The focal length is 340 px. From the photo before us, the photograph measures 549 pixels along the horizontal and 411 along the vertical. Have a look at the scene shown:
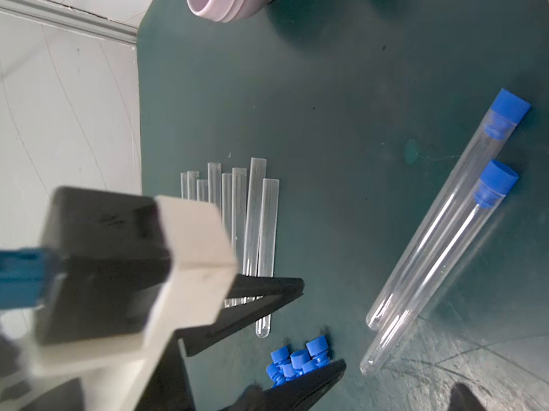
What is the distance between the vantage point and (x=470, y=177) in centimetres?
17.2

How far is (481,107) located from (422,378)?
0.157 meters

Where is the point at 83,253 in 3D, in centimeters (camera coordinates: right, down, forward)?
(-4.5, 1.1, 9.6)

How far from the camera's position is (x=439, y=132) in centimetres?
19.3

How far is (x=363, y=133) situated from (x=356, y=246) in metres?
0.080

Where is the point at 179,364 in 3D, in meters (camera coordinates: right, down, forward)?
(-0.038, 0.064, 0.158)

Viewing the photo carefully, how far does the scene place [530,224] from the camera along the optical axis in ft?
0.482

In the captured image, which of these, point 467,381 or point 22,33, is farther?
point 22,33

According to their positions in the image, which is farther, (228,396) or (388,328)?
(228,396)

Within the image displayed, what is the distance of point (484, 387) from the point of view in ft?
0.540

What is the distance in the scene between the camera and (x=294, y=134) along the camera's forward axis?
1.078ft

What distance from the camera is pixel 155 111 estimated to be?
2.507ft

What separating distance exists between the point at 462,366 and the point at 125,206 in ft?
0.601

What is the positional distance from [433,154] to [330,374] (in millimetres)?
134

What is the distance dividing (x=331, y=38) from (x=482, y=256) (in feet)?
0.673

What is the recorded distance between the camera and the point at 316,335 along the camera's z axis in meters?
0.293

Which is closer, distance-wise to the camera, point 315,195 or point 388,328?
point 388,328

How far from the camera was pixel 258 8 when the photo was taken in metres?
0.353

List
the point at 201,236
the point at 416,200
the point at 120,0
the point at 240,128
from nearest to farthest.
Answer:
the point at 201,236 < the point at 416,200 < the point at 240,128 < the point at 120,0

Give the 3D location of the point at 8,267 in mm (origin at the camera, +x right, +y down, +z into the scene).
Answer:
(-64, 15, 103)

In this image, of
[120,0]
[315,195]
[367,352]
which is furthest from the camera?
[120,0]

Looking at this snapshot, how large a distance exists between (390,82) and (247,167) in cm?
21.7

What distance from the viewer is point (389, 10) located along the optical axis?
23.1 cm
